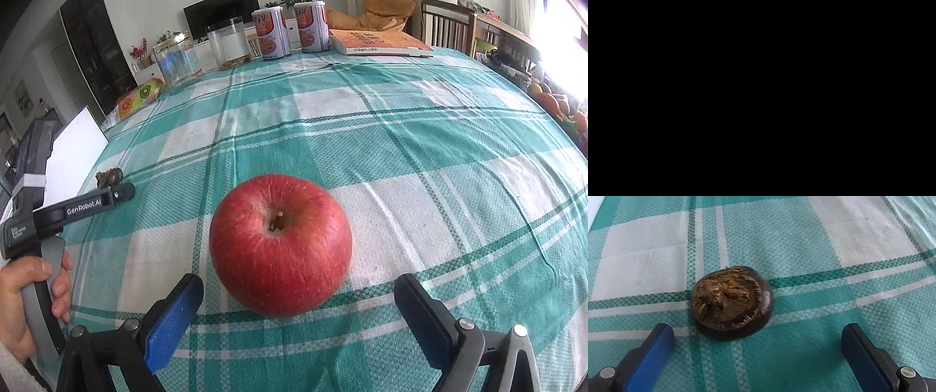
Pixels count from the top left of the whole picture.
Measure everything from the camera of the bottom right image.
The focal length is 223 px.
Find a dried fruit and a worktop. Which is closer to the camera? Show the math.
Dried fruit: pixel (732, 302), depth ~ 10.0 cm
Worktop: pixel (832, 227), depth ~ 15.9 cm
Comparison: 10.0 < 15.9
Closer to the camera: dried fruit
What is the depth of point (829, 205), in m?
0.174
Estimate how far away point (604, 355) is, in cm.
10.2
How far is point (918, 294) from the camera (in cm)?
12.5
